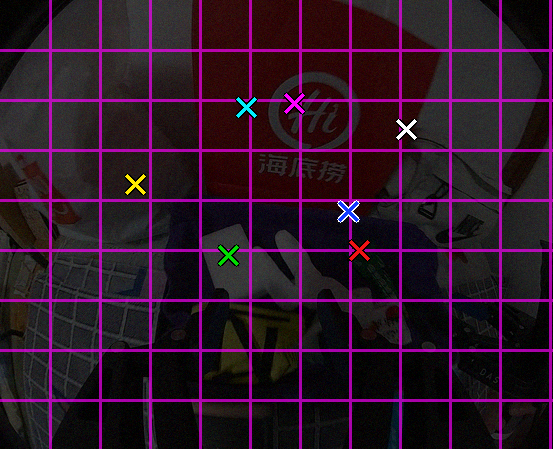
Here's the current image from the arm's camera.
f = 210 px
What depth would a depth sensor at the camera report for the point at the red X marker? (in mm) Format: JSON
{"estimate_mm": 271}
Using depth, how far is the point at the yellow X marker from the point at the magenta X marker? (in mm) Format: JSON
{"estimate_mm": 169}
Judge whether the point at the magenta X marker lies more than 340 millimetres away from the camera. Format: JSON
{"estimate": false}
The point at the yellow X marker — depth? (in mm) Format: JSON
{"estimate_mm": 173}
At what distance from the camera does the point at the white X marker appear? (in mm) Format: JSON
{"estimate_mm": 168}
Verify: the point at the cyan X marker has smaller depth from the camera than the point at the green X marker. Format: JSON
{"estimate": true}
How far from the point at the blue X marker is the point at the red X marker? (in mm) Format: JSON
{"estimate_mm": 54}
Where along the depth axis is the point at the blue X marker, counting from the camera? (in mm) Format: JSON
{"estimate_mm": 272}
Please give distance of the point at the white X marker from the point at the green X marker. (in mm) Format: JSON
{"estimate_mm": 231}
